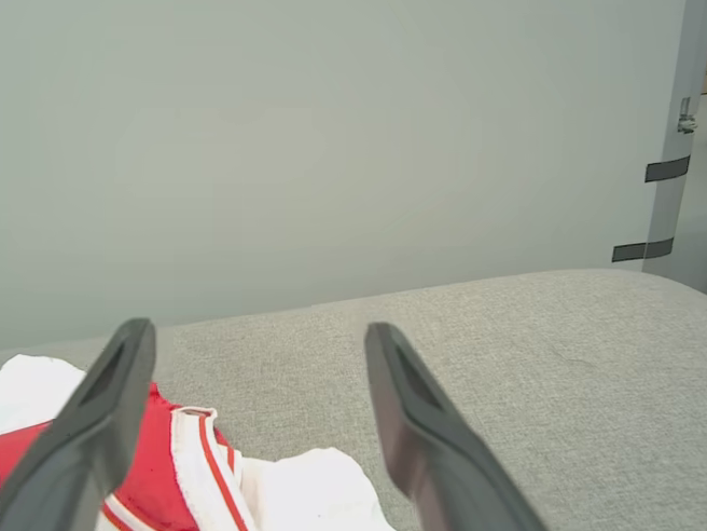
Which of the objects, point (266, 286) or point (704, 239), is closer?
point (266, 286)

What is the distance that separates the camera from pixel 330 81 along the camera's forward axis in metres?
0.568

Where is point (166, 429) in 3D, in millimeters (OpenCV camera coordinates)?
(-87, 77, 234)

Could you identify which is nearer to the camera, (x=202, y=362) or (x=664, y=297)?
(x=202, y=362)

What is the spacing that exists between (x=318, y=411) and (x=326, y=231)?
34.3cm

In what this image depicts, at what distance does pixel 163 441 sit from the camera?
0.731ft

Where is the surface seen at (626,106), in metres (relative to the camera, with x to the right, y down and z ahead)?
(0.276, -0.163, 0.612)

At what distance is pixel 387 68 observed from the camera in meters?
0.569

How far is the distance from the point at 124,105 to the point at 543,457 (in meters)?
0.516

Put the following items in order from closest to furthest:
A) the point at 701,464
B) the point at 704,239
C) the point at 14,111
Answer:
1. the point at 701,464
2. the point at 14,111
3. the point at 704,239

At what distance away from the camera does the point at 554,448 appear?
294 millimetres

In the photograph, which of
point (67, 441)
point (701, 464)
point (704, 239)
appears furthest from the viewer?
point (704, 239)

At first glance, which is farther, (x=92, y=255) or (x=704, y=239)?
(x=704, y=239)

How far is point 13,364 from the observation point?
364 mm

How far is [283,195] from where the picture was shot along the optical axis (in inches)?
24.24

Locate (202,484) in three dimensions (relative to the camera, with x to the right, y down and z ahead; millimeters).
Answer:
(-60, 88, 202)

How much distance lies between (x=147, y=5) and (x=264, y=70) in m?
0.136

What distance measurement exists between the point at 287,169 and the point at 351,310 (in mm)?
220

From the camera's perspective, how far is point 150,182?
0.592 m

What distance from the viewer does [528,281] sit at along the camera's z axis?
1.611ft

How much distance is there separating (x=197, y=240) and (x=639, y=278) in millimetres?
447

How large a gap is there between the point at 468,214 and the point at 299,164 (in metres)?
0.203

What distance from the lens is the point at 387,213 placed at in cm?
63.7
